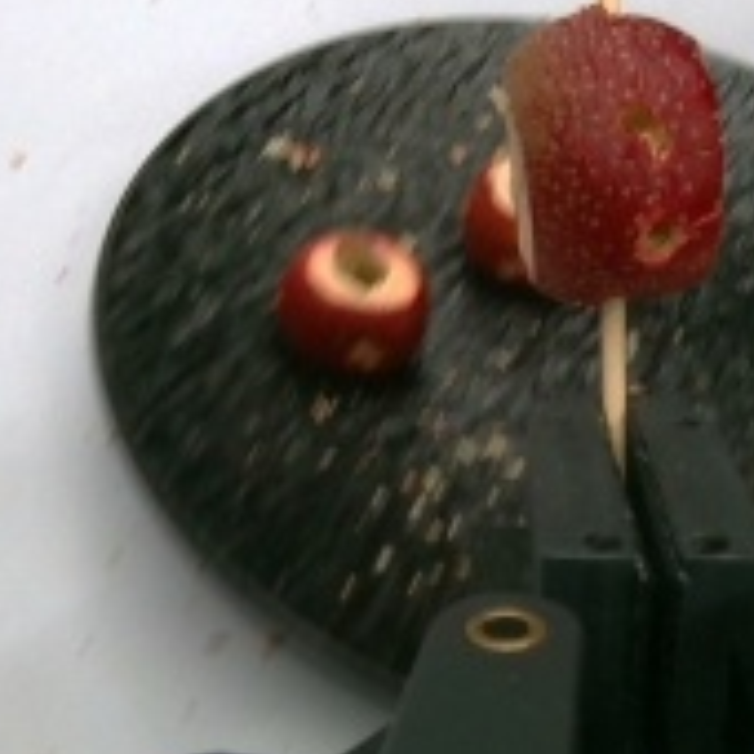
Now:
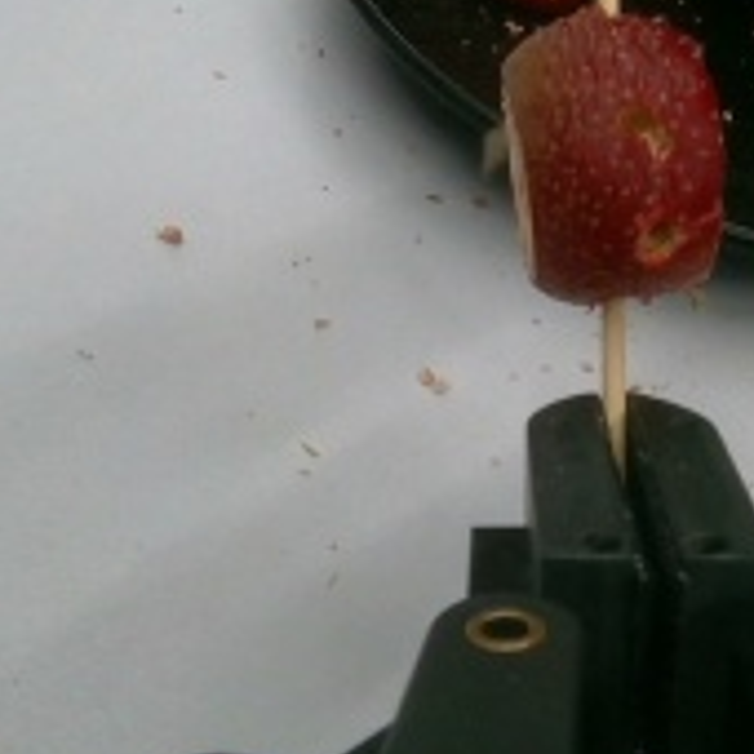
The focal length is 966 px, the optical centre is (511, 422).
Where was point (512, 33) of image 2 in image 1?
[319, 417]
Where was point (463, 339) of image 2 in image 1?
out of view
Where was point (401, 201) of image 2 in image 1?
[176, 650]
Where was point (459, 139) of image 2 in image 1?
[259, 546]
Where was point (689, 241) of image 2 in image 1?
on the gripper
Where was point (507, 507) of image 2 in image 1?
out of view
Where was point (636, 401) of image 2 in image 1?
on the gripper
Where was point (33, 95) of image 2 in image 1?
out of view
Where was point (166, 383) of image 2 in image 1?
out of view
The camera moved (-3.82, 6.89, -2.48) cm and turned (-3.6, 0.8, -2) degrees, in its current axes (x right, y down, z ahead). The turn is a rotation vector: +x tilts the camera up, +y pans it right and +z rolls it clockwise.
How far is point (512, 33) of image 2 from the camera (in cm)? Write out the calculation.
Same point in image 1: (319, 417)
Lens distortion: small
With the camera's turn undone = (319, 417) rotated by (3.6, -0.8, 2) degrees = (306, 349)
Parallax in y = 349 − 33 = 316 px
Pixels from centre = 349 − 422 = -73 px
Depth = (focal length × move down − pixels from centre × move ahead) / parallax = (966 × 6.89 − (-73) × (-2.48)) / 316 = (6655.74 − 181.04) / 316 = 6474.7 / 316 = 20.5 cm
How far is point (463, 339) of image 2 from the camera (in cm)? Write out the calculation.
Same point in image 1: out of view, so can't triangulate
Estimated depth ≈ 17.0 cm
